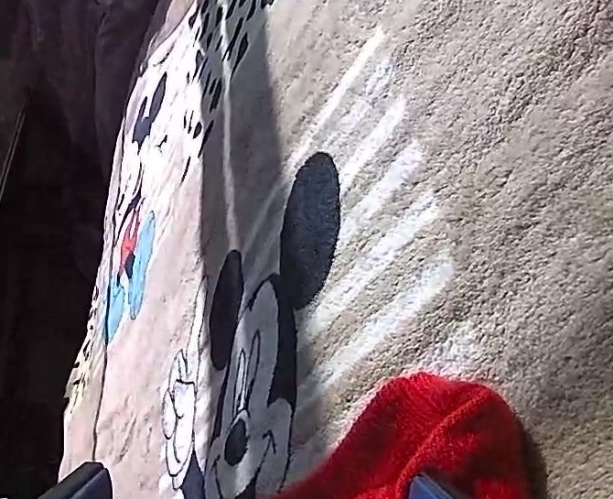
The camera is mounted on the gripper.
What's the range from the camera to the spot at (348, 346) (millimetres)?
238 mm

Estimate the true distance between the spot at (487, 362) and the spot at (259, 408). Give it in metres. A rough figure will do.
0.15 m

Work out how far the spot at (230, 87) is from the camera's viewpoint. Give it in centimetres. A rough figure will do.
50 cm

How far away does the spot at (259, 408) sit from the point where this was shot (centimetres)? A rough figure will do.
29 cm

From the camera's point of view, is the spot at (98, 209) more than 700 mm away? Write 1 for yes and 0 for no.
1

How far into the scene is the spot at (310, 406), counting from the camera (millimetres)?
250 mm

